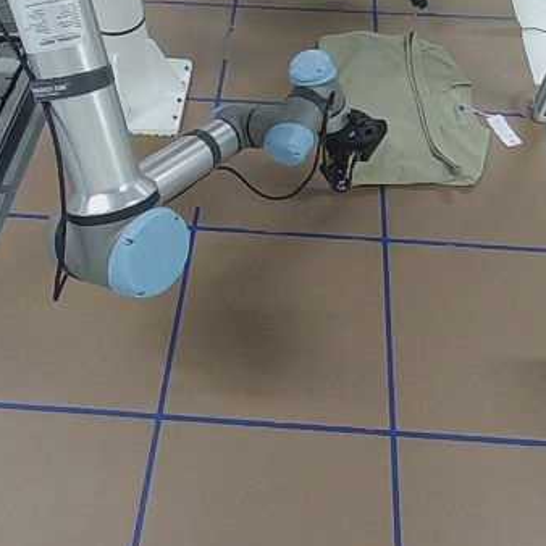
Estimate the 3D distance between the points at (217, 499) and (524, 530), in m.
0.475
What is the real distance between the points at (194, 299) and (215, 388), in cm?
18.7
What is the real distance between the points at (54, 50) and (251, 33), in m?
1.083
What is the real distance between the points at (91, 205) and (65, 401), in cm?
47.8
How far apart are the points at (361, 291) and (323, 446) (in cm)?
31.2
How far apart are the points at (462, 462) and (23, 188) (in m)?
1.034
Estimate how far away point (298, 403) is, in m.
1.031
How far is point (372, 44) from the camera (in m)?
1.558
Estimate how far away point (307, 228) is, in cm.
125.3
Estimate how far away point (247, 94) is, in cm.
149.2
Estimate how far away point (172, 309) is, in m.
1.139
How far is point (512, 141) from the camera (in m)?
1.396
